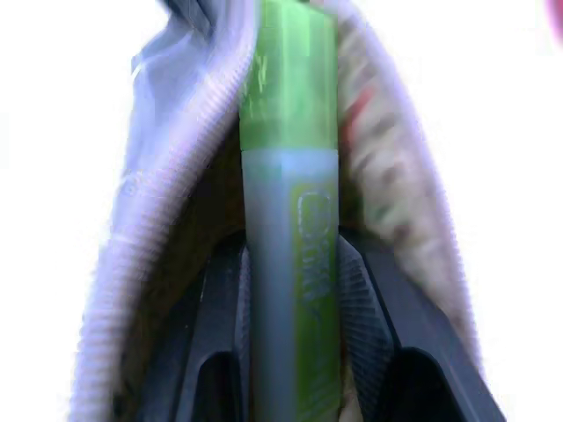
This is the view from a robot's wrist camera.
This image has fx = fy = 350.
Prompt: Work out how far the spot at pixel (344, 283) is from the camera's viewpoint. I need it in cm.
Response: 8.0 cm

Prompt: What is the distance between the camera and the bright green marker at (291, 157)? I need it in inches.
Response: 3.0 in

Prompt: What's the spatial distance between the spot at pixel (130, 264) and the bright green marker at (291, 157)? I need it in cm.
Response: 3.9 cm

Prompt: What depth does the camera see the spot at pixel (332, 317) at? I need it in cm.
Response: 8.3 cm

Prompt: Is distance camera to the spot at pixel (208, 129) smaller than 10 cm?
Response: yes

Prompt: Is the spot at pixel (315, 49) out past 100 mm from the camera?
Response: no

